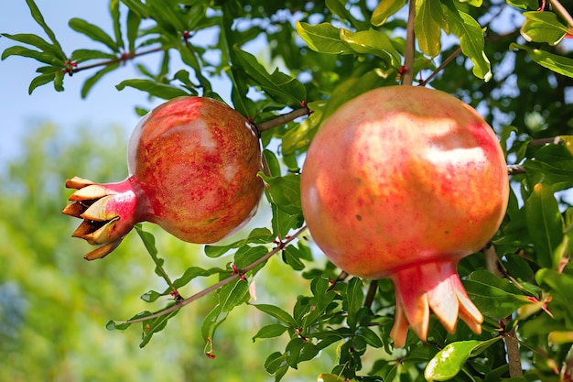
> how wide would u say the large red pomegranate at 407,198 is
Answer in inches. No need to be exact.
About 3 in.
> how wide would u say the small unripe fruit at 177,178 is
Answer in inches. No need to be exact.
About 3 in.
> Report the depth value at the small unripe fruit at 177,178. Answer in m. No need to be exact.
It's roughly 0.45 m from the lens.
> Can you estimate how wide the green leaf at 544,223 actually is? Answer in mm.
Probably around 15 mm.
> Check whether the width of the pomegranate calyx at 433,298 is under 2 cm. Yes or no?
No.
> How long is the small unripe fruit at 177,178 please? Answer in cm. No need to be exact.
10 cm end to end.
